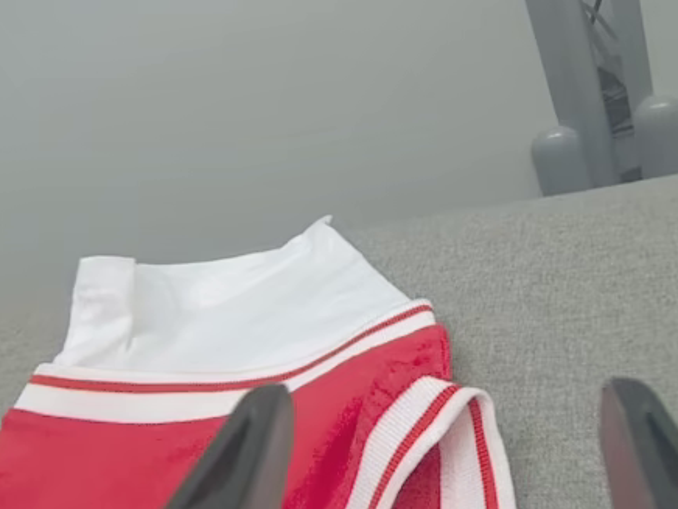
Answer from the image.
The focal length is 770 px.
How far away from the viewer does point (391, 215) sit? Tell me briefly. The depth is 633 millimeters.
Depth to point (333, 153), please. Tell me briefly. I'd say 612 millimeters.
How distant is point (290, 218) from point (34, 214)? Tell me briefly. Estimated: 238 millimeters.
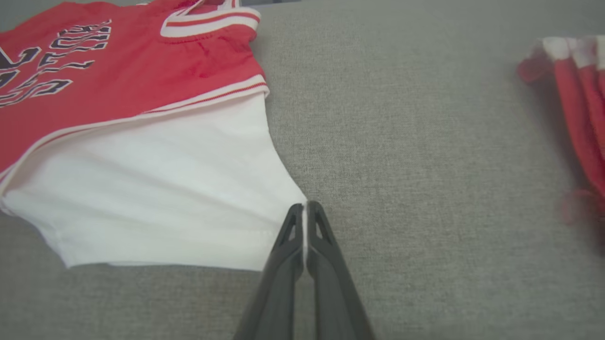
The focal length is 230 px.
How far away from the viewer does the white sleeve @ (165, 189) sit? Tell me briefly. The depth is 122 millimeters.
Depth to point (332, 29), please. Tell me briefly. I'd say 187 millimeters.
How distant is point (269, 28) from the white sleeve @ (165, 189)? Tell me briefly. Estimated: 158 millimeters.
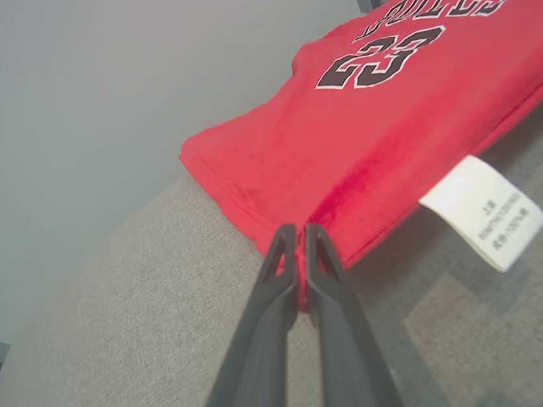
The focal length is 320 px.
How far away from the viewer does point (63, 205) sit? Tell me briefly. The depth is 551 millimeters.
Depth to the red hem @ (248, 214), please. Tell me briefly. I'd say 211 millimeters.
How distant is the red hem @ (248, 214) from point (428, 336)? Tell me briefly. Estimated: 126 millimeters.
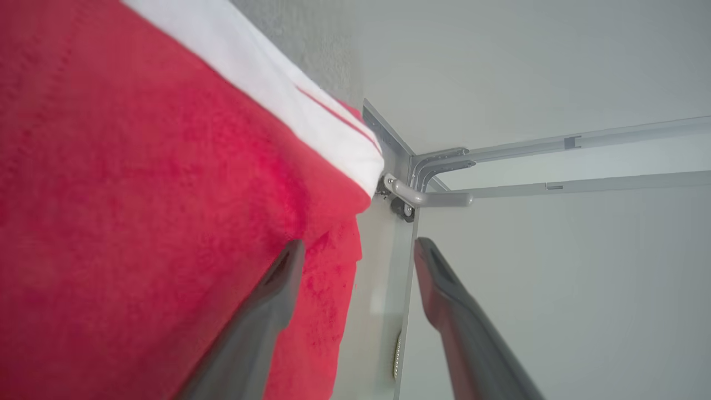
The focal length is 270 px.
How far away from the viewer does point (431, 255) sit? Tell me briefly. The depth is 91 millimeters.
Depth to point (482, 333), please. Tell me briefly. I'd say 63 millimeters.
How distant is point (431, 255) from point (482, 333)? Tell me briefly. Estimated: 32 millimeters.
